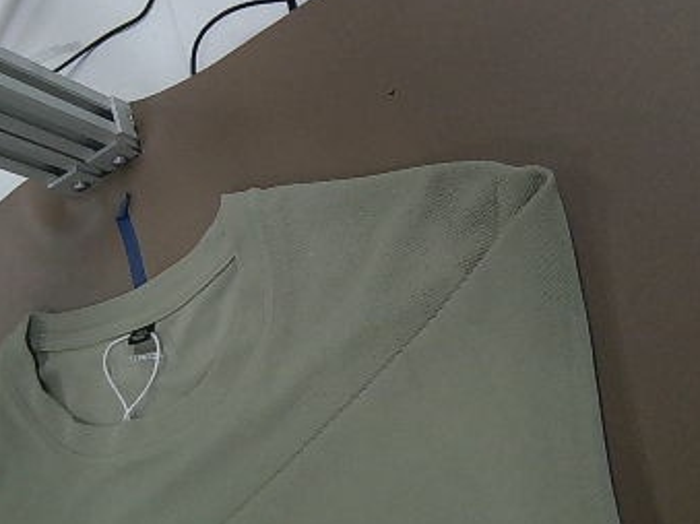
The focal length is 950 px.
Tell me how far into the scene the spot at 265,407 sits, measured from the camera. [inches] Leave out the unit.
19.6
How far is it from the collar near 129,343 over to the spot at 65,265 in inches? Leave out the unit.
3.1
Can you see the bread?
No
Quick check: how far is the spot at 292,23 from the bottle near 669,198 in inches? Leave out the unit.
Not in this picture
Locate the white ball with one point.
Not in frame
